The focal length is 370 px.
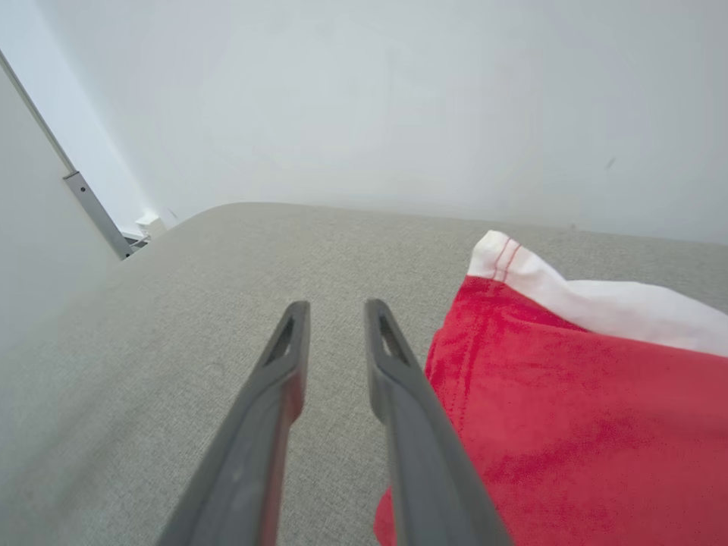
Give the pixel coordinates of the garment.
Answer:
(622, 425)

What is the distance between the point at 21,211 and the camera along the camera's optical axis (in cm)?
79.9

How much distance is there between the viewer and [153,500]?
203mm

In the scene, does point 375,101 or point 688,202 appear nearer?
point 688,202

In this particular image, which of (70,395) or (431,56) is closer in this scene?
(70,395)

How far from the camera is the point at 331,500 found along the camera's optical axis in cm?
17.8

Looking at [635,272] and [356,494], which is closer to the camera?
[356,494]

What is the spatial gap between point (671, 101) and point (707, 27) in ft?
0.220

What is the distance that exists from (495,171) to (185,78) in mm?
612

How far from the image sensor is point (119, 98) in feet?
2.852

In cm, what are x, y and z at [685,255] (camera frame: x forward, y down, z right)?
(26.8, -1.3, 22.9)

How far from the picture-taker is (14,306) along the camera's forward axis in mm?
809

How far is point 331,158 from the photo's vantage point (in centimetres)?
65.8

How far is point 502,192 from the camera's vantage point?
0.539 m

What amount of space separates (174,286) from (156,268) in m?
0.085

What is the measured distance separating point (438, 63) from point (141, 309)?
463mm

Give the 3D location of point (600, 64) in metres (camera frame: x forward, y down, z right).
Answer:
(0.410, -0.221, 0.250)

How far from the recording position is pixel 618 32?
1.274ft
